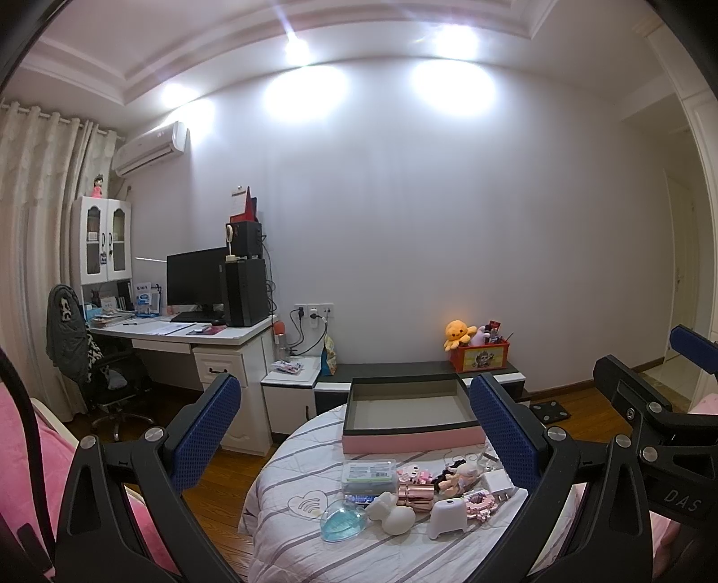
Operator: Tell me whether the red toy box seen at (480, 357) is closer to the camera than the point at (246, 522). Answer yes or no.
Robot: No
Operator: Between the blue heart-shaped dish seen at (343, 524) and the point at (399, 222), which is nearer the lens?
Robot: blue heart-shaped dish seen at (343, 524)
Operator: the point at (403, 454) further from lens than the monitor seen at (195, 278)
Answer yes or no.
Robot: No
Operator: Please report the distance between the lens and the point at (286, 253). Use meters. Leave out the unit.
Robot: 1.650
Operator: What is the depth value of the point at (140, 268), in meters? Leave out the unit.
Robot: 1.815
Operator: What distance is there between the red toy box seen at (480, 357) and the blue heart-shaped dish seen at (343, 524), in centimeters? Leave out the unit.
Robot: 133.4
